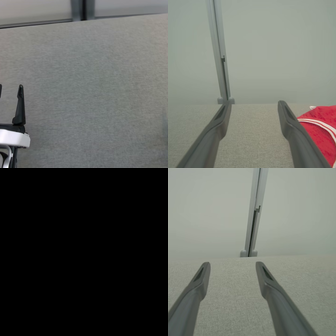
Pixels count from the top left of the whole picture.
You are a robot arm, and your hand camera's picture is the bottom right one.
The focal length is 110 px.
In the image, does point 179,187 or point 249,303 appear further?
point 179,187

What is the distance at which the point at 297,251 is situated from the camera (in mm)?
869

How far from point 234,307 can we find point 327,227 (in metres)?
0.874

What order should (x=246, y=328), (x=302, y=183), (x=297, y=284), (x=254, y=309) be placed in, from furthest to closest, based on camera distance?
(x=302, y=183)
(x=297, y=284)
(x=254, y=309)
(x=246, y=328)

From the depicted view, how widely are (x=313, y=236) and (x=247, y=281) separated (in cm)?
73.6

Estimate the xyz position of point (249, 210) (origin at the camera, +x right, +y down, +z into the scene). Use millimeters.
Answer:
(-13, -228, 643)

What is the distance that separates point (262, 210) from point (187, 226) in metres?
0.425

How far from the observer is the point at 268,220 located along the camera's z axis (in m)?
0.699

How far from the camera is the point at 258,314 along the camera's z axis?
203 millimetres

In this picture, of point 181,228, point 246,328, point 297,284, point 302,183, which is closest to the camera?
point 246,328

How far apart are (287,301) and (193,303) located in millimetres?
56

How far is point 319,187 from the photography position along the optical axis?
27.25 inches

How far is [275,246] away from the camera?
0.800m

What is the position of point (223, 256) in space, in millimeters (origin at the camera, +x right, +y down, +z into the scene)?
(-187, 28, 718)

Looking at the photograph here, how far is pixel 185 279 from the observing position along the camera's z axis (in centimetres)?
25.6

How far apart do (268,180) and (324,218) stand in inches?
18.26

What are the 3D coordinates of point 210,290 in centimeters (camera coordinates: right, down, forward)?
(-9.1, 8.5, 23.6)

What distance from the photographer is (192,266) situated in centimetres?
31.2

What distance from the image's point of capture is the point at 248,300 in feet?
0.741

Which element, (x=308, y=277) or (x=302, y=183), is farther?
(x=302, y=183)

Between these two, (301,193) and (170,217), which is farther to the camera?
(301,193)

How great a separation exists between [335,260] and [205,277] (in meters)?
0.535

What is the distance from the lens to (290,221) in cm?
74.3
